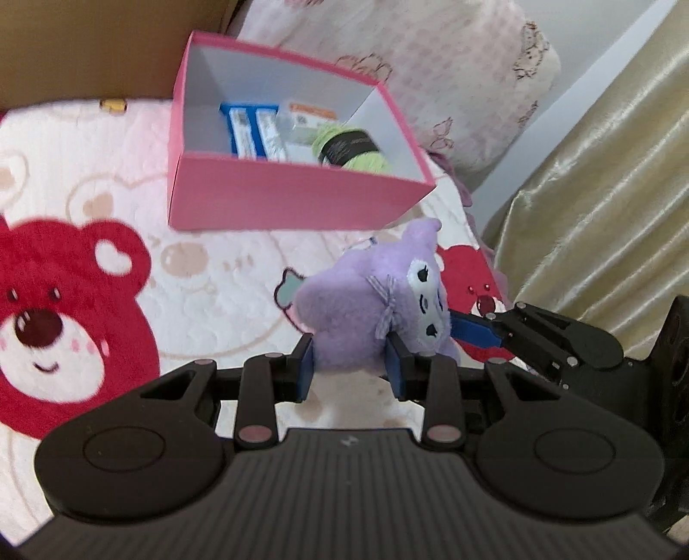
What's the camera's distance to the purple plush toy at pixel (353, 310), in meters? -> Roughly 0.142 m.
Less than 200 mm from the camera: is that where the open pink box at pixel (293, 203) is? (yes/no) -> No.
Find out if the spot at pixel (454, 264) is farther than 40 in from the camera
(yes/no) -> No.
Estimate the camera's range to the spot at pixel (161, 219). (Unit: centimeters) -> 28.6 cm.
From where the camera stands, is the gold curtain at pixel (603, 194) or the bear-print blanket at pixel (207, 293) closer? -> The bear-print blanket sits closer.
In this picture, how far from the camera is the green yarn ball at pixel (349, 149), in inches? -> Around 15.0 in.
